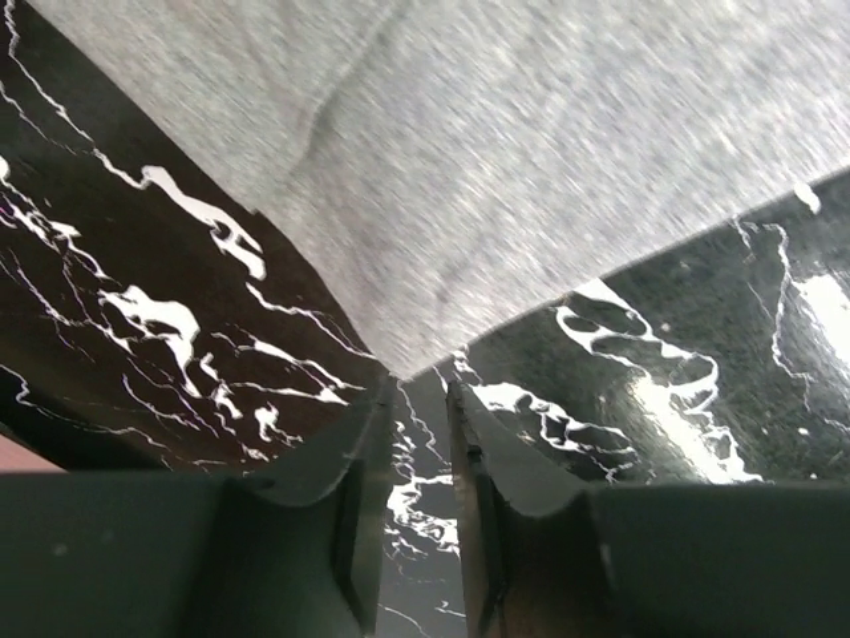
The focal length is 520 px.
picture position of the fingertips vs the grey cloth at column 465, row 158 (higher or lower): Lower
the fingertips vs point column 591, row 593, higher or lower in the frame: Higher
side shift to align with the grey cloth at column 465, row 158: Right by 14 millimeters
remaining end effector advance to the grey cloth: 63 millimeters
